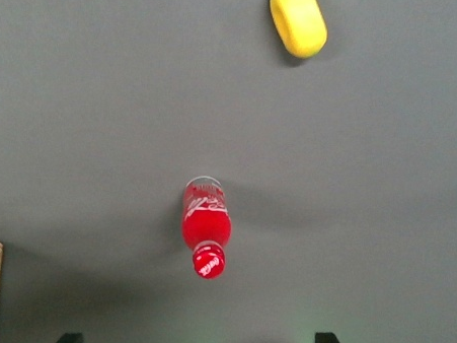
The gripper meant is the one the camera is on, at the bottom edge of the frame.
<question>Do you know how far the fingertips are from the bottle?</question>
<answer>9.1 in</answer>
